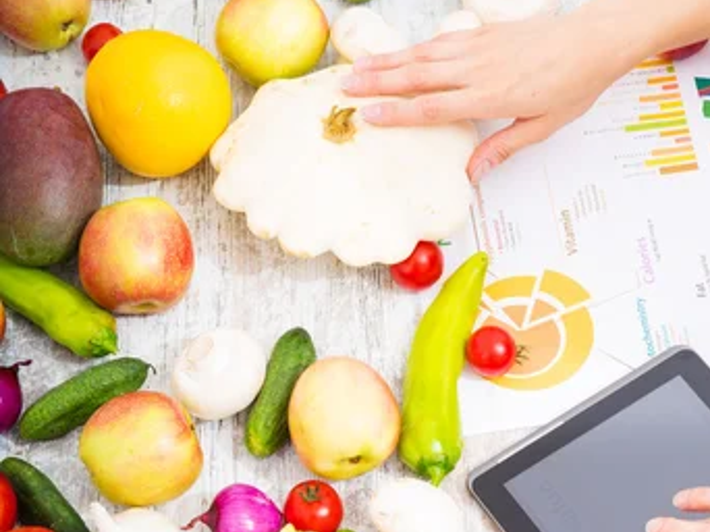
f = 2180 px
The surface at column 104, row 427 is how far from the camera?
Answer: Its depth is about 133.1 cm.
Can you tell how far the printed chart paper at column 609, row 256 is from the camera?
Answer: Maybe 144.9 cm.
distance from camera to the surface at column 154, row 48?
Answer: Roughly 139.2 cm.
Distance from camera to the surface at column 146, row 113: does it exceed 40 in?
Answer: Yes.
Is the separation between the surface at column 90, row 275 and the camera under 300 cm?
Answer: Yes.
